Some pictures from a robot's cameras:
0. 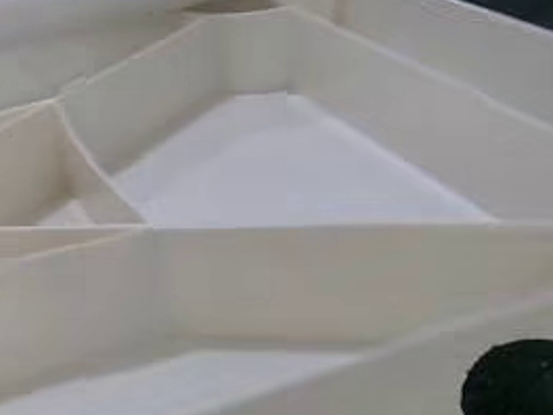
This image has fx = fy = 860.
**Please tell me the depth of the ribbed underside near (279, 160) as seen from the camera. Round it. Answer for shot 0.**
29 cm.

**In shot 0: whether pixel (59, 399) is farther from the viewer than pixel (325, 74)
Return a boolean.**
False

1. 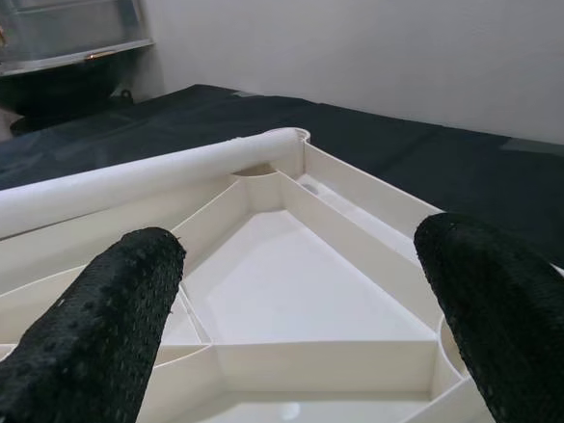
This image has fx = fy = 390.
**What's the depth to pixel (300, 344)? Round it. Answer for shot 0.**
It's 20 cm away.

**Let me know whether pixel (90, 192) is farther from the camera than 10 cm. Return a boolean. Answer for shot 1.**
True

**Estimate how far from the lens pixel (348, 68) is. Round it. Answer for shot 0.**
Estimated at 32 cm.

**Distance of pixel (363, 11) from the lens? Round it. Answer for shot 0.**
Close to 37 cm.

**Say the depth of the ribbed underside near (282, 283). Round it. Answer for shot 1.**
Looks like 26 cm.

